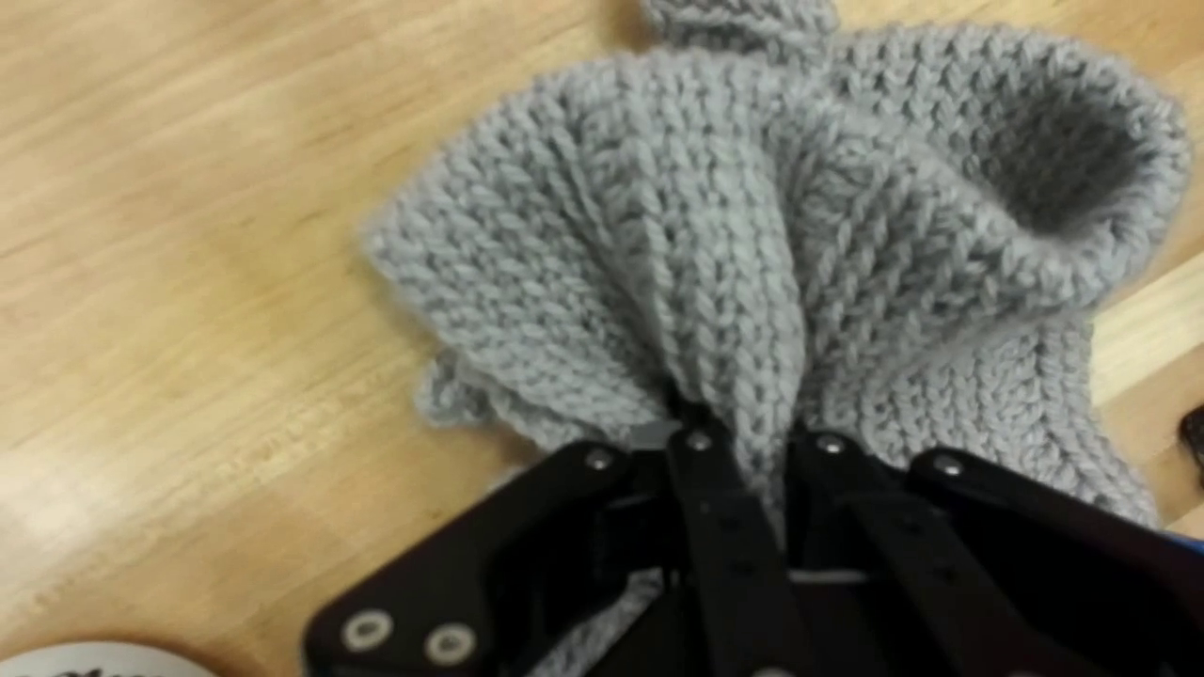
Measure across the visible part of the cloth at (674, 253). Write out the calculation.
Actual size ≈ 14.7 cm
Opposite edges: (369, 226), (1109, 293)
Size in the image = √((1109 - 369)² + (293 - 226)²) = 743 px
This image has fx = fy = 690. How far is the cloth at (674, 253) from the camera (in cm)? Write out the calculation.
Distance from the camera = focal length × actual size / size in the image = 690 × 14.7 / 743 = 13.7 cm
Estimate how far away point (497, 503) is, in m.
0.11
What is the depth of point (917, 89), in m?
0.15
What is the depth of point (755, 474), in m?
0.14
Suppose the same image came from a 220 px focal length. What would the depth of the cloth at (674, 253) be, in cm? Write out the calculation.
Distance from the camera = focal length × actual size / size in the image = 220 × 14.7 / 743 = 4.4 cm
